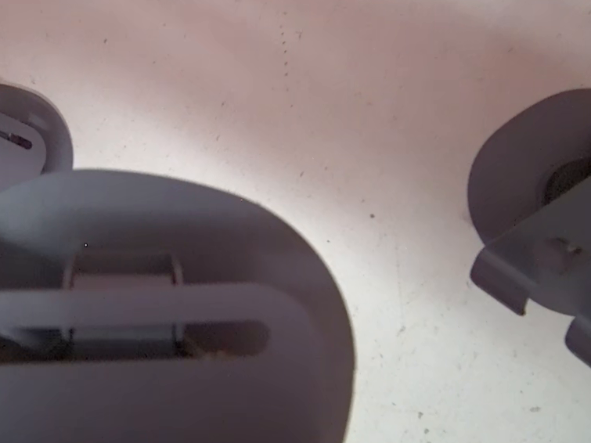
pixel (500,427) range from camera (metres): 0.258
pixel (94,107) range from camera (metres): 0.238
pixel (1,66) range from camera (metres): 0.233
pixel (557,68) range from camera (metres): 0.267
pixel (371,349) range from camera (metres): 0.252
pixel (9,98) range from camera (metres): 0.227
